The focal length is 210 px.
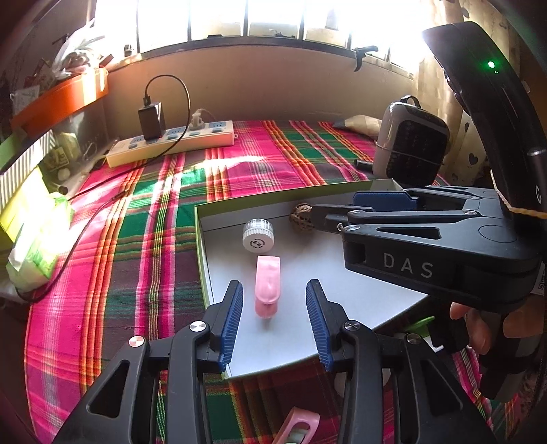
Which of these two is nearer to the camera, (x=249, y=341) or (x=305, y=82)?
(x=249, y=341)

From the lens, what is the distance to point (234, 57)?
0.372 m

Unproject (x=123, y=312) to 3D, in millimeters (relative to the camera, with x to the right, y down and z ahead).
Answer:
(-131, 70, 140)

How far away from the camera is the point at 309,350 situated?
0.135 m

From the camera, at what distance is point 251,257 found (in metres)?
0.188

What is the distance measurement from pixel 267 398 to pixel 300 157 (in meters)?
0.323

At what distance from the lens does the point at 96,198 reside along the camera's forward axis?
0.238m

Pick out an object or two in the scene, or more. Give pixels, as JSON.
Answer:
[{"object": "green-and-white packet", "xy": [38, 253]}, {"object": "pink clip", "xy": [301, 425]}]

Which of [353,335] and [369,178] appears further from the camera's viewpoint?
[369,178]

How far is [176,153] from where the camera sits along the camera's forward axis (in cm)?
32.6

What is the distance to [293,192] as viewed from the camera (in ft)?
0.674

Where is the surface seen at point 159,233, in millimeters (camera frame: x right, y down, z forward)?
(-121, 1, 201)

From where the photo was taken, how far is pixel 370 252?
0.245 feet

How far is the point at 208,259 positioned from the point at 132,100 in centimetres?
50.3

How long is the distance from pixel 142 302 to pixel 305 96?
567 mm

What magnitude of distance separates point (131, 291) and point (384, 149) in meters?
0.346

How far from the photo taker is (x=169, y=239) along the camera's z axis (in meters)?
0.197

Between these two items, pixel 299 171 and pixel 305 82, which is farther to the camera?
pixel 305 82
